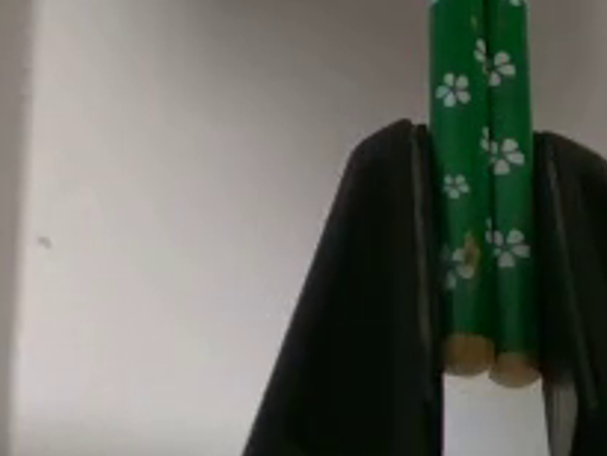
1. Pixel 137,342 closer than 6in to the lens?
No.
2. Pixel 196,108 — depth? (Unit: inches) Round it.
The distance from the camera to pixel 196,108 is 9in.
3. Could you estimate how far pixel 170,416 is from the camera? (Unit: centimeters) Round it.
Along the camera's viewing axis, pixel 170,416 is 25cm out.
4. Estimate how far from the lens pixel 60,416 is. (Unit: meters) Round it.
The z-distance from the camera to pixel 60,416 is 0.25m.
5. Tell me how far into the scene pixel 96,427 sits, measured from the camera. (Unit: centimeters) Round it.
From the lens, pixel 96,427 is about 25cm away.
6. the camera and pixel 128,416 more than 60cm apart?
No.
